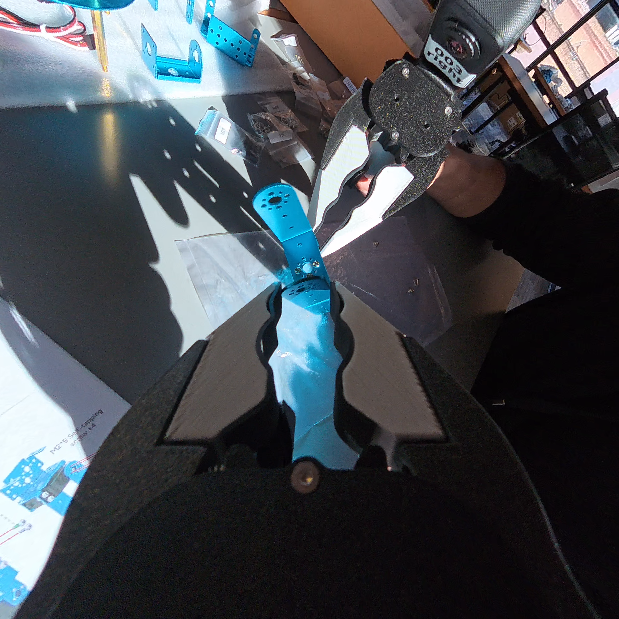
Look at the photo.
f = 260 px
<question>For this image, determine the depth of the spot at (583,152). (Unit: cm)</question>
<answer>160.5 cm</answer>
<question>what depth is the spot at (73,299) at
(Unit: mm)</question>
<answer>157 mm</answer>
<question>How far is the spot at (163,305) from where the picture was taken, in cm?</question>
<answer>18.2 cm</answer>
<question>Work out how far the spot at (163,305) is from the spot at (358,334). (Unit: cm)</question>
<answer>14.9 cm</answer>
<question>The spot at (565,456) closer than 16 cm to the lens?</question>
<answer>no</answer>
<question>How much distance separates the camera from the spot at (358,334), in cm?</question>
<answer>9.5 cm</answer>
